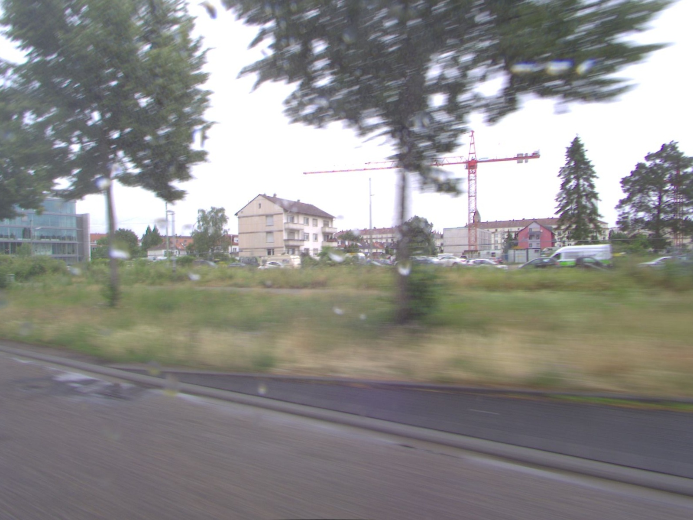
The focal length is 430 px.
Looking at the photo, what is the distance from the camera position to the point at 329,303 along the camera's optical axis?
1220cm

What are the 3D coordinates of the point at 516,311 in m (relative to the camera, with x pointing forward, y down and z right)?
(9.46, 1.09, 3.68)

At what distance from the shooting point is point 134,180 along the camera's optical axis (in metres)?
16.0

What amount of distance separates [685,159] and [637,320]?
71552 mm

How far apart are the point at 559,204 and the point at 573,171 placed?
514 cm

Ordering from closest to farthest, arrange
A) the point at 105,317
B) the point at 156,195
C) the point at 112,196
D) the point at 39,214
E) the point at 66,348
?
the point at 66,348 < the point at 105,317 < the point at 112,196 < the point at 156,195 < the point at 39,214

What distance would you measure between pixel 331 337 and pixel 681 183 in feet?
255

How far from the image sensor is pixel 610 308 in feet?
29.7

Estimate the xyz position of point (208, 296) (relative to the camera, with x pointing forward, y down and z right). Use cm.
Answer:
(1620, 135, -534)

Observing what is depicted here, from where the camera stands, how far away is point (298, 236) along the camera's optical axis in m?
76.7

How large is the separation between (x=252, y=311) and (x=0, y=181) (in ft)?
53.3

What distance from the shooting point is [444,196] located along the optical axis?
1050 centimetres

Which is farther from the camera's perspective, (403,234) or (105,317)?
(105,317)

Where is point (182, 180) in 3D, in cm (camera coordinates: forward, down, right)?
(1397, -255, -548)

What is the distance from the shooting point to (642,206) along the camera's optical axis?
6417 centimetres

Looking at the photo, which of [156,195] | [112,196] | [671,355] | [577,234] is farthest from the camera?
[577,234]

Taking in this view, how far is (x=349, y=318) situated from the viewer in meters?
9.03

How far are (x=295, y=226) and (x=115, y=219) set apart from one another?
60698mm

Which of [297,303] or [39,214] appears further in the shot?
[39,214]

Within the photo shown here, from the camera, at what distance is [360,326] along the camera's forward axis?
8742 millimetres

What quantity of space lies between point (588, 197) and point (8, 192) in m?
72.7

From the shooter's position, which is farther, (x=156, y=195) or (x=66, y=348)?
(x=156, y=195)

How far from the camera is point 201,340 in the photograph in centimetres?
688
